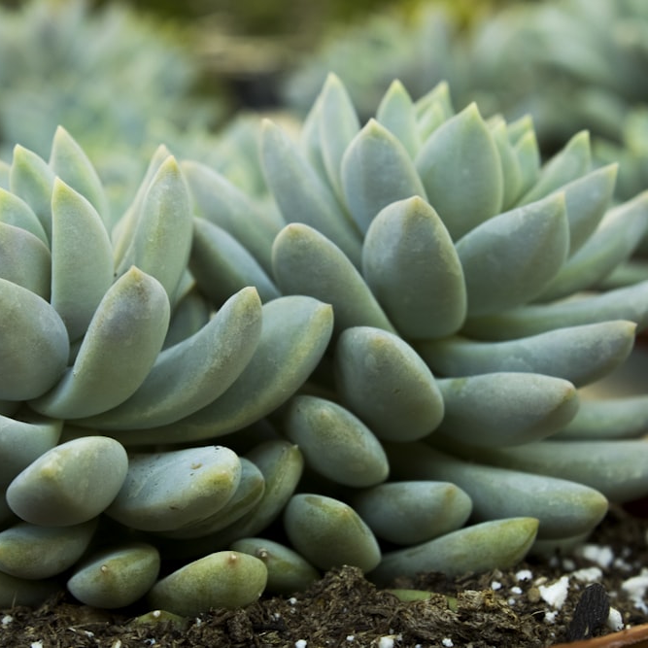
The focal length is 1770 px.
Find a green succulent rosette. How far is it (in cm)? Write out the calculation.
Location: (453, 327)
Edge pixels: (332, 75), (558, 541)
Apparent size = √((558 - 332)² + (541 - 75)²) = 518 px
True size ≈ 8.5 cm
Depth = focal length × true size / apparent size = 1770 × 8.5 / 518 = 29.0 cm
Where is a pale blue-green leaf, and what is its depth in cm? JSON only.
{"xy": [587, 309], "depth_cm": 30.0}
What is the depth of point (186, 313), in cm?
29.2
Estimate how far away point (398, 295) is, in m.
0.287
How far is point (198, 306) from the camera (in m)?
0.295
